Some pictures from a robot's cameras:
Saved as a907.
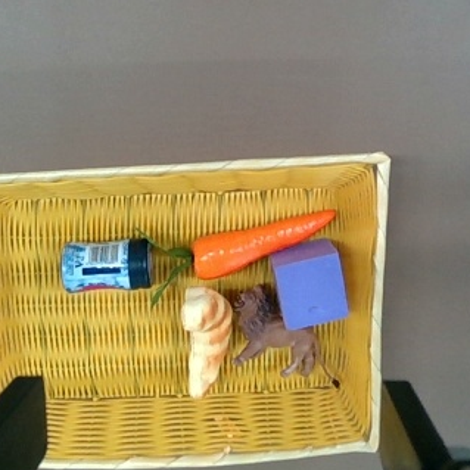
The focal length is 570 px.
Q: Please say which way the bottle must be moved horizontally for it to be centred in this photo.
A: right
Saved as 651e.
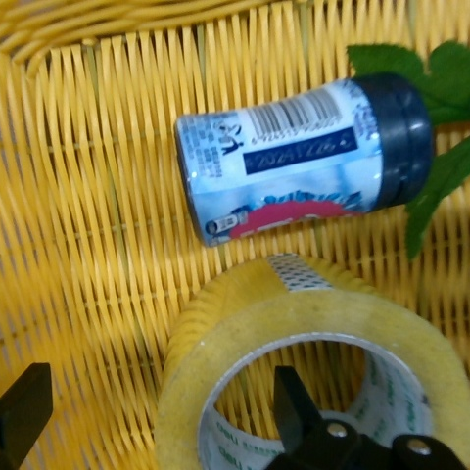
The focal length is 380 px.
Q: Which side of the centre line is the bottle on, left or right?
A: right
